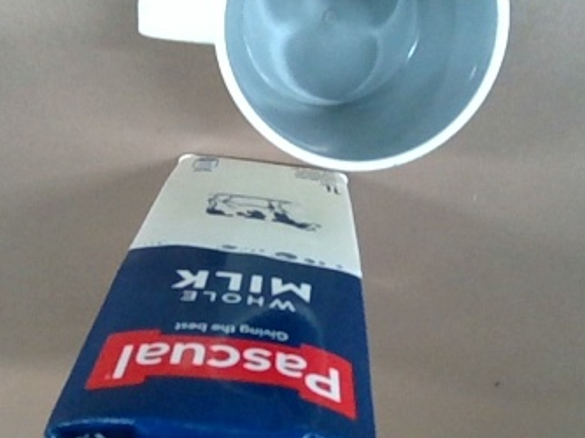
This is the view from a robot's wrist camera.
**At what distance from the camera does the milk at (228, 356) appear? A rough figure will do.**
The depth is 15 cm.

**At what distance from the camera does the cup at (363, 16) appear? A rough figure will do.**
The depth is 28 cm.

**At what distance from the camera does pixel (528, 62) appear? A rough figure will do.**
The depth is 29 cm.

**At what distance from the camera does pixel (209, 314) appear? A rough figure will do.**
The depth is 16 cm.

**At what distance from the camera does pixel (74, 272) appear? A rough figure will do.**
The depth is 31 cm.

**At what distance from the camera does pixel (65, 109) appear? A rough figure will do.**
The depth is 29 cm.

